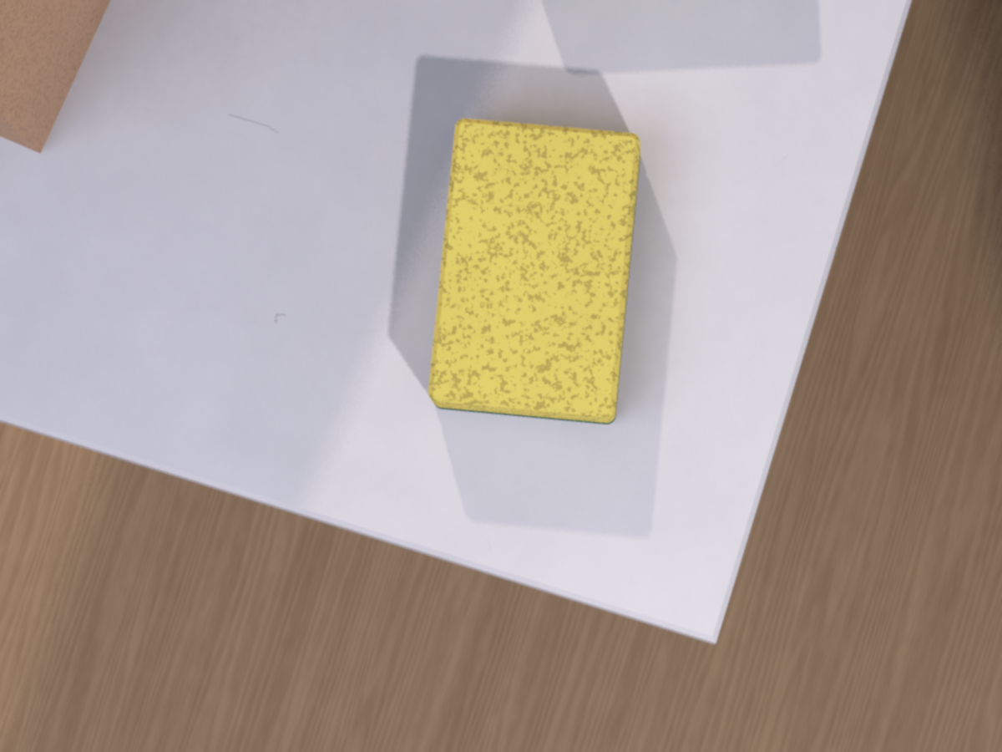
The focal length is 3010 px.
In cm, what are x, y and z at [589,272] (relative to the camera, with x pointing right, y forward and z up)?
(3.3, 113.7, 3.9)

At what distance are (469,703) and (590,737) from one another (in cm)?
8.2

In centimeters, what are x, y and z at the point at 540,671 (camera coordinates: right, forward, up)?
(2.6, 195.8, -19.2)

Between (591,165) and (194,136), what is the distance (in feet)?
0.528

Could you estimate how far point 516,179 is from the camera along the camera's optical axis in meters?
1.142

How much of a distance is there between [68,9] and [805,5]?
285 mm

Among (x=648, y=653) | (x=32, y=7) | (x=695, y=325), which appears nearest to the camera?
(x=32, y=7)

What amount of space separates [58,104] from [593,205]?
21.7 cm

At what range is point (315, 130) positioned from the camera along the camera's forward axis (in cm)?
118.1

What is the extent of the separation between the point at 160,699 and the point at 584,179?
91.2cm

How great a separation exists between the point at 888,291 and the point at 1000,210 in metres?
0.092

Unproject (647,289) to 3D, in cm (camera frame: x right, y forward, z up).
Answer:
(5.7, 116.7, 3.4)

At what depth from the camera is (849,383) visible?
197.0 cm

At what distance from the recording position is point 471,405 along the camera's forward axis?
113.9 cm

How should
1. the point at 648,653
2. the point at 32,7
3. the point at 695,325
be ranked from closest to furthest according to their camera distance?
the point at 32,7 → the point at 695,325 → the point at 648,653

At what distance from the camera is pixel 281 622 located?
1970mm

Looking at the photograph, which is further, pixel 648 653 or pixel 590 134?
pixel 648 653

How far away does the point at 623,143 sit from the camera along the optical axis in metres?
1.142

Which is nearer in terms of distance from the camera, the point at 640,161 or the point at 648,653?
the point at 640,161

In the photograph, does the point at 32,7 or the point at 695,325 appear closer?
the point at 32,7

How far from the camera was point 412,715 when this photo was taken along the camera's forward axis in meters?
1.959

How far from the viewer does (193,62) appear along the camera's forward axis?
118.6 centimetres

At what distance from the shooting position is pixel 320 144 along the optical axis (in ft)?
3.871
